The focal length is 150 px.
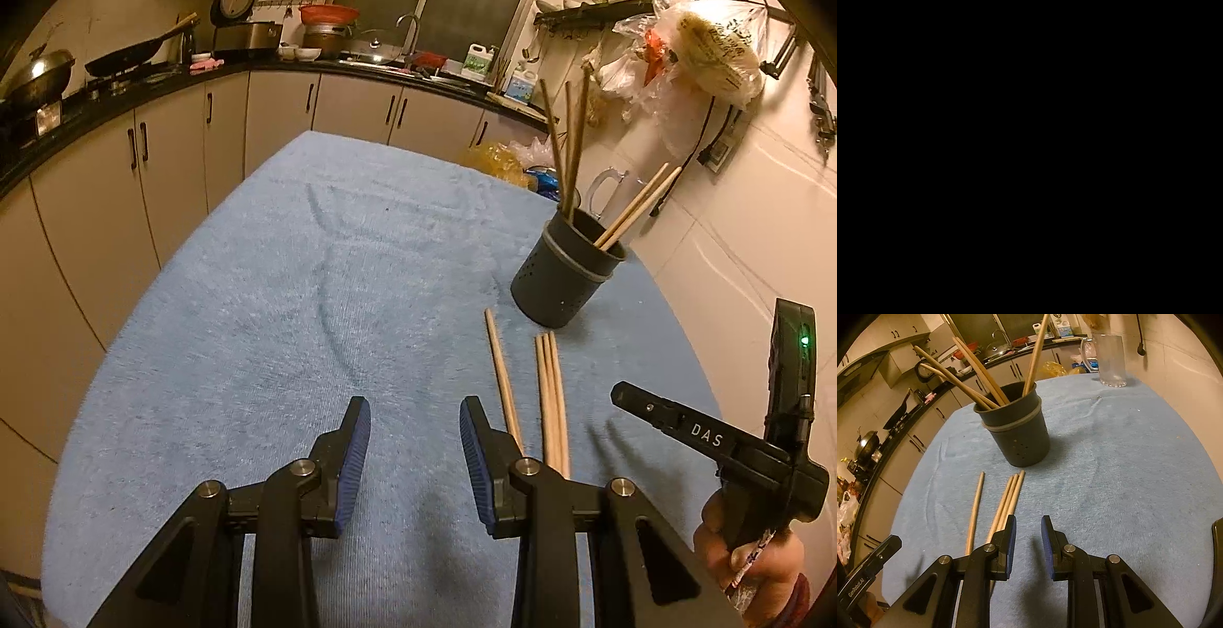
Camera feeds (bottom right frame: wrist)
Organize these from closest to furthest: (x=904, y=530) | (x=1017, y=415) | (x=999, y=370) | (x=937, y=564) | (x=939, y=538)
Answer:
(x=937, y=564), (x=1017, y=415), (x=939, y=538), (x=904, y=530), (x=999, y=370)

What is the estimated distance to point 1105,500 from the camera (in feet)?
0.481

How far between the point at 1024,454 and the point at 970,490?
0.341ft

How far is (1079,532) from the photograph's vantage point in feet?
0.454

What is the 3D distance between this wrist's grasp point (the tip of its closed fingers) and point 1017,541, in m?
0.042

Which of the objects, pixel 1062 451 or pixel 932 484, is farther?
pixel 932 484

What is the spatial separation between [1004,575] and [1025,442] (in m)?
0.147

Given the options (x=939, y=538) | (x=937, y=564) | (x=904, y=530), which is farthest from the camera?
(x=904, y=530)

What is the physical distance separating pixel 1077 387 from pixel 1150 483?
1.027 feet

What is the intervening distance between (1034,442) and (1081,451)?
70 millimetres

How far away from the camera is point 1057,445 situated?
218 mm

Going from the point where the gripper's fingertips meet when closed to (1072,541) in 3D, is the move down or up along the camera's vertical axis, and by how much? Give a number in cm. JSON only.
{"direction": "down", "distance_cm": 2.5}

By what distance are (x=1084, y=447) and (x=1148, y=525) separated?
137mm

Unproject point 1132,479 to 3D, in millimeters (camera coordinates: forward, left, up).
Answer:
(148, -129, 2)

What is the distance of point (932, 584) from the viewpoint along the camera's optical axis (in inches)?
1.98

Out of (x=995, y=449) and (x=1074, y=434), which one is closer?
(x=1074, y=434)

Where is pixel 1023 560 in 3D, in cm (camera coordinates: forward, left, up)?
(14.0, 0.3, -8.3)

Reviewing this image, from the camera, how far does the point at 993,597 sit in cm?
12.1

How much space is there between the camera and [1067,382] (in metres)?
0.353

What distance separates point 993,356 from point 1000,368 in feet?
1.918

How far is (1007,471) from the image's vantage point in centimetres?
22.1

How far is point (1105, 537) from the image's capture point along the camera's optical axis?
12.5 centimetres

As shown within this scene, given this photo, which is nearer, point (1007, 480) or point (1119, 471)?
point (1119, 471)

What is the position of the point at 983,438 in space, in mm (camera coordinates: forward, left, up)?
(300, 92, 90)

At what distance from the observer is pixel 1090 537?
0.132 m

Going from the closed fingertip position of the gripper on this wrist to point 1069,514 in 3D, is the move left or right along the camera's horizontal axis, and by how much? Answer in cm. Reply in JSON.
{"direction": "right", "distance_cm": 4.5}

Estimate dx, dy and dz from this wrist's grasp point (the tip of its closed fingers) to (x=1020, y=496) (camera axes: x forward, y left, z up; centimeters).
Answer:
(5.9, 0.9, 1.7)
